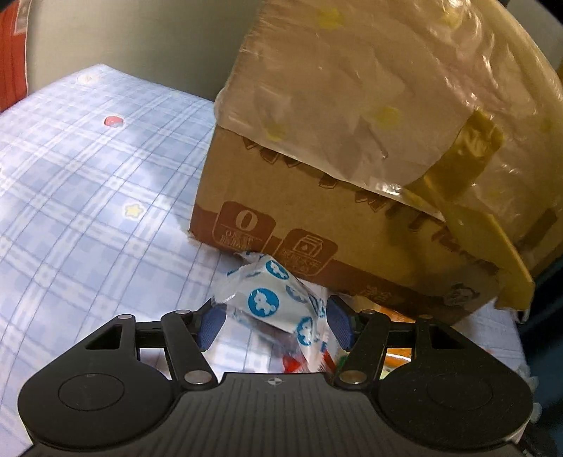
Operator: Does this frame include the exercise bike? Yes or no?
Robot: No.
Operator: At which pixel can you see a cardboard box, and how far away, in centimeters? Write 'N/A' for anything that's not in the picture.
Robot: (352,175), 12.6cm
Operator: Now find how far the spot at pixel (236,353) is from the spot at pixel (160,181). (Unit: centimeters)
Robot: 15.6
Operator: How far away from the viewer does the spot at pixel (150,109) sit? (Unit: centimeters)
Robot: 28.4
